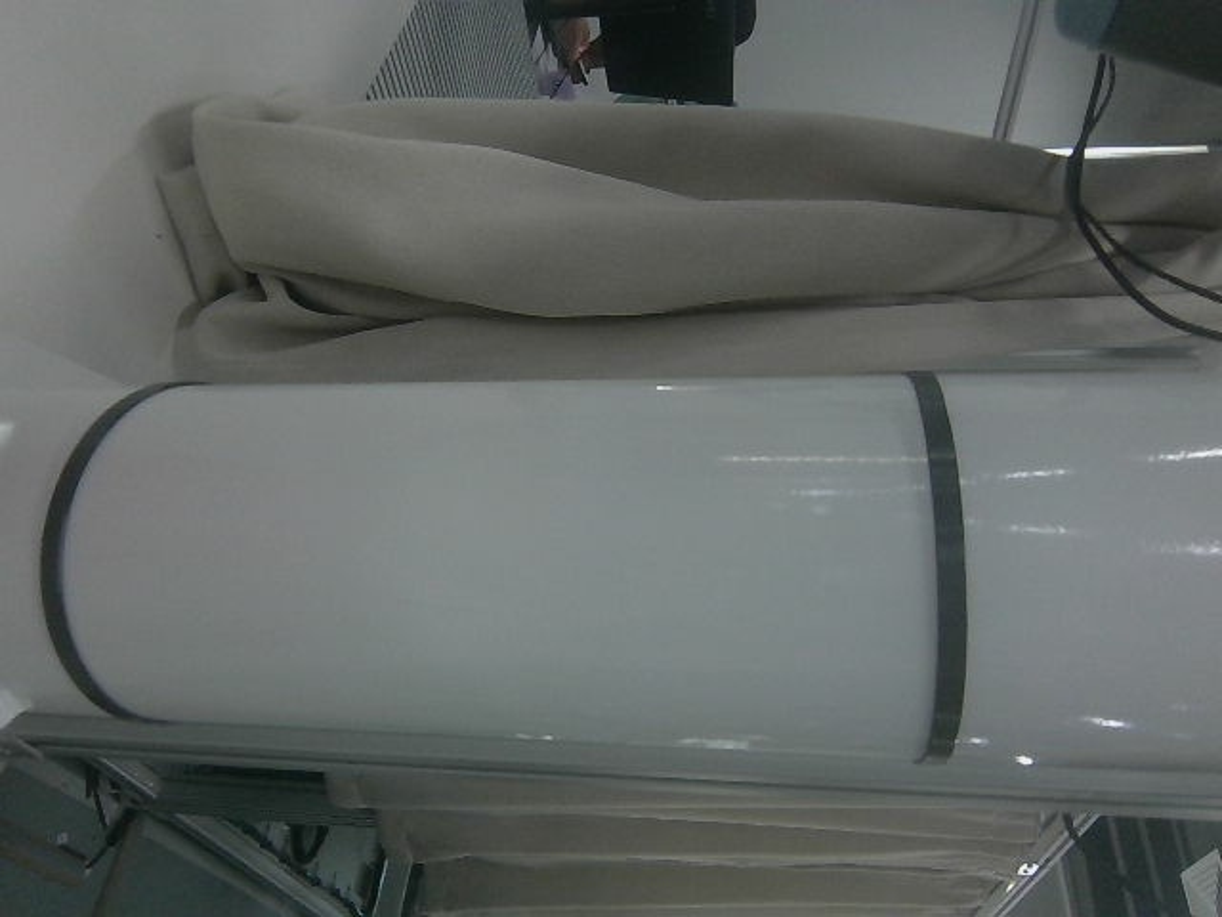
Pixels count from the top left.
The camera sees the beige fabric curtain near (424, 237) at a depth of fifty-nine centimetres.
